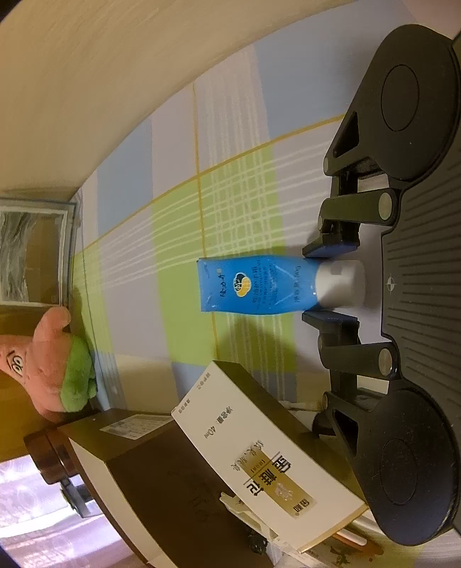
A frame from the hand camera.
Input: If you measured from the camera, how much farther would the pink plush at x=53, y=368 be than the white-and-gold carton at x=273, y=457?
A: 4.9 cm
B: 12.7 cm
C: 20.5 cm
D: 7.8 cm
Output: C
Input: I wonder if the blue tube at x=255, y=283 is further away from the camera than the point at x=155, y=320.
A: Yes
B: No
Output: B
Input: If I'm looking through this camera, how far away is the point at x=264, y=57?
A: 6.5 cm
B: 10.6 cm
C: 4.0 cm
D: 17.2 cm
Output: D
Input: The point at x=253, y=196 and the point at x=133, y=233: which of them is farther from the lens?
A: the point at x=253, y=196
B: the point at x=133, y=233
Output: B
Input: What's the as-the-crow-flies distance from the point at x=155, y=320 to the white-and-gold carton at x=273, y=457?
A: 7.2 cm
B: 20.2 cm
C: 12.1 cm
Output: B
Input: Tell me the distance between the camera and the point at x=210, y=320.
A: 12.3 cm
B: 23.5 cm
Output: B
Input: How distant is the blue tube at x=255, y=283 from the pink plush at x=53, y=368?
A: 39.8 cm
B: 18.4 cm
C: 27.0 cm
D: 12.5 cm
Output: A
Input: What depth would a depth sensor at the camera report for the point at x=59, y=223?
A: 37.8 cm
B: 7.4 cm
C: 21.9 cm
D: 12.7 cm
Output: A
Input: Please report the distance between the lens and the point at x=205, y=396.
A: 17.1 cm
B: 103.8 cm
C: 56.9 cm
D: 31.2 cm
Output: A
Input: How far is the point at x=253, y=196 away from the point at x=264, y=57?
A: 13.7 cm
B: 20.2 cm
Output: A
